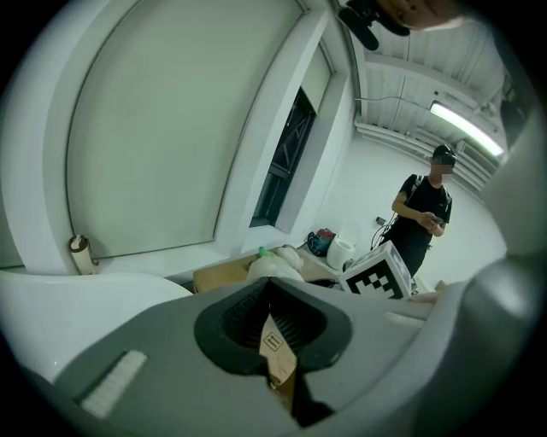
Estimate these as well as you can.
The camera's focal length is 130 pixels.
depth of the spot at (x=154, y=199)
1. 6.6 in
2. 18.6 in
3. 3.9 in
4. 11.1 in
2. 18.6 in
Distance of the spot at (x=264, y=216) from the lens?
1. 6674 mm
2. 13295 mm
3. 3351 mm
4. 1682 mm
4. 1682 mm
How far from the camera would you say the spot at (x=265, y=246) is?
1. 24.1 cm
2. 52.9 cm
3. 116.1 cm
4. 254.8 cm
3. 116.1 cm
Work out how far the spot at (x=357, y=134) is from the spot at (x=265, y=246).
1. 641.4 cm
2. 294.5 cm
2. 294.5 cm
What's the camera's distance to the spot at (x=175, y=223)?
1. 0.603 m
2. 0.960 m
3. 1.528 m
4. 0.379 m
1. 0.603 m
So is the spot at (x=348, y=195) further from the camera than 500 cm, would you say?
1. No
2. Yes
1. No
